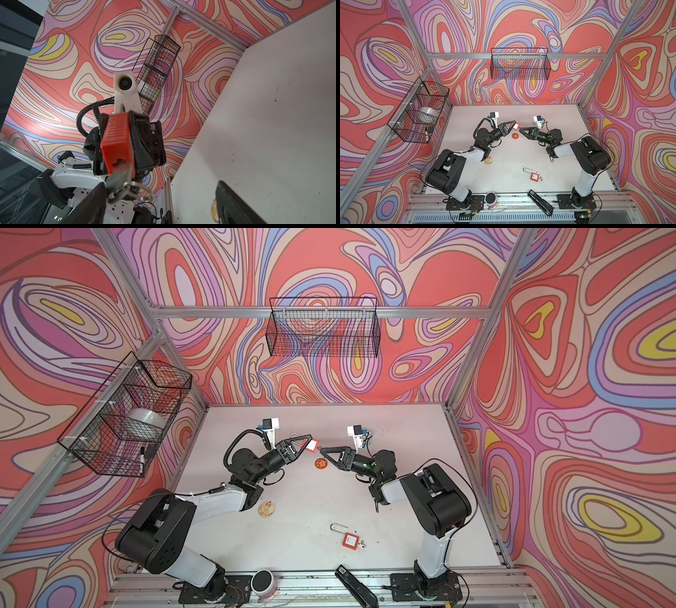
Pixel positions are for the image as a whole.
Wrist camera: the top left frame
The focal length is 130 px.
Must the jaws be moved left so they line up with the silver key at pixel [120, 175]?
Yes
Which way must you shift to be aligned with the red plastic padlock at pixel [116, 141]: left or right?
The red plastic padlock at pixel [116, 141] is positioned to the gripper's left.
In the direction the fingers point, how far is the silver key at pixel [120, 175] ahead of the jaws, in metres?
Only counting the approach direction, the silver key at pixel [120, 175] is forward of the fingertip plane by 0.009 m.
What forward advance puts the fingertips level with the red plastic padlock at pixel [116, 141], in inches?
For the fingertips to be even with the red plastic padlock at pixel [116, 141], the arm must advance 0.7 in.
